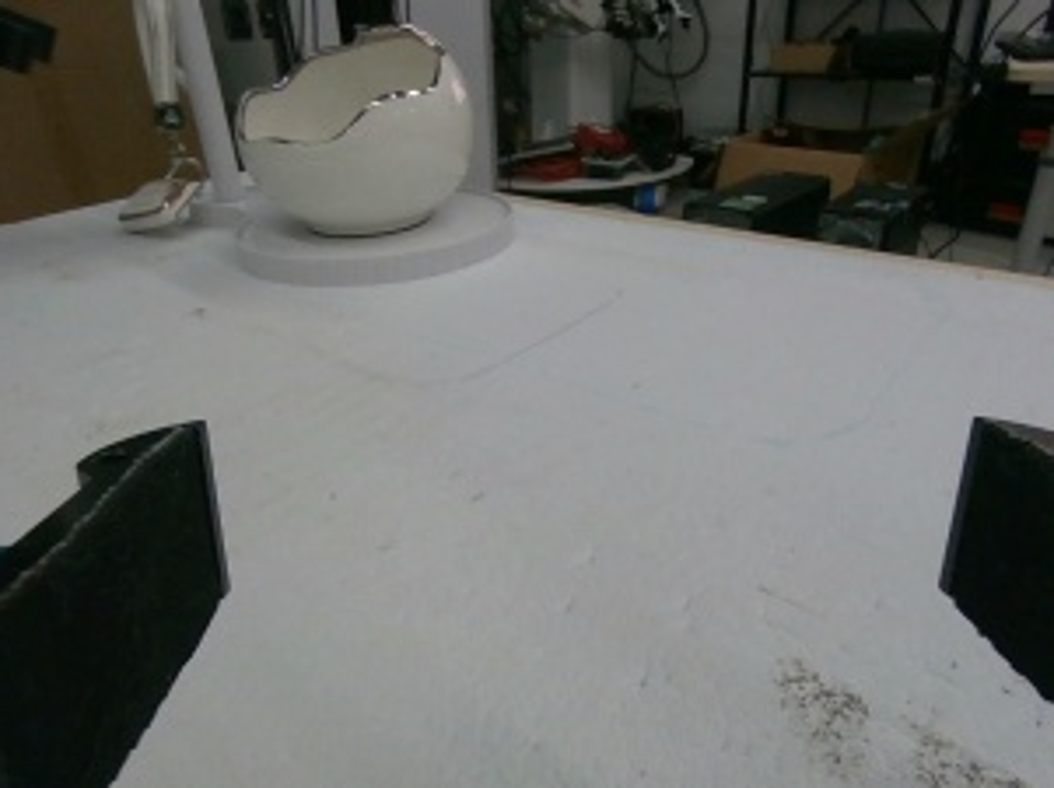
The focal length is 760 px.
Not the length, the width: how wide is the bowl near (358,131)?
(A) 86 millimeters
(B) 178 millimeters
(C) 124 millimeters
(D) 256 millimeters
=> C
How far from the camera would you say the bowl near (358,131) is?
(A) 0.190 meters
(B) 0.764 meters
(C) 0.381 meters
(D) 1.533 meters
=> C
